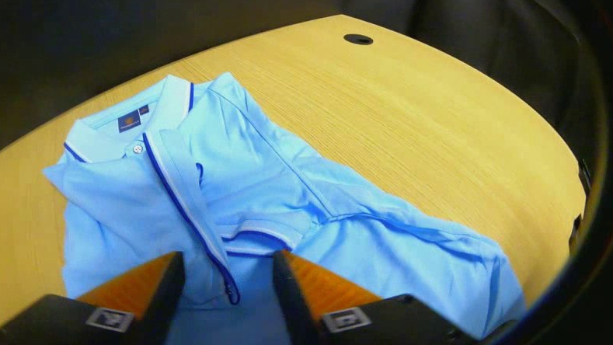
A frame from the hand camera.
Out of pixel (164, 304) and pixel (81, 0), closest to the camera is pixel (164, 304).
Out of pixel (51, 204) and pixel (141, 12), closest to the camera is pixel (51, 204).
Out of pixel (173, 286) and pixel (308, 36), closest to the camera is pixel (173, 286).
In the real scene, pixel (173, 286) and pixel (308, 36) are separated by 0.42 metres, point to point.
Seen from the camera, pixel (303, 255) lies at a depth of 0.15 metres.
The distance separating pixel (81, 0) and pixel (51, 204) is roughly 0.26 metres.
